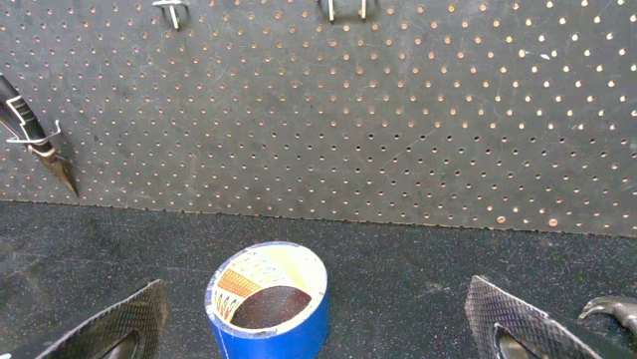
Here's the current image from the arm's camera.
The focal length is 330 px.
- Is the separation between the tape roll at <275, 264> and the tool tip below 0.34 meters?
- Yep.
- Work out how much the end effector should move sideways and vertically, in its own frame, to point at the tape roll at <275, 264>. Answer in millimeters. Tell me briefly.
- It's 39 millimeters to the left and 122 millimeters down.
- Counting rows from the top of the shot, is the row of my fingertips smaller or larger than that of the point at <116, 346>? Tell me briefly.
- The row number is smaller for the fingertips.
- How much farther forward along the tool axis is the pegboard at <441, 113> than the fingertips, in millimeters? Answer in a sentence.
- Ignoring sideways offset, the pegboard at <441, 113> is ahead of the fingertips along the gripper's pointing direction by 237 millimeters.
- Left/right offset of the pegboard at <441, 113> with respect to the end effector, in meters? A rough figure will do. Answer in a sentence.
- In the left-right direction, the pegboard at <441, 113> is displaced from the claw by 0.12 meters to the right.
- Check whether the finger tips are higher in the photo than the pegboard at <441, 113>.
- Nope.
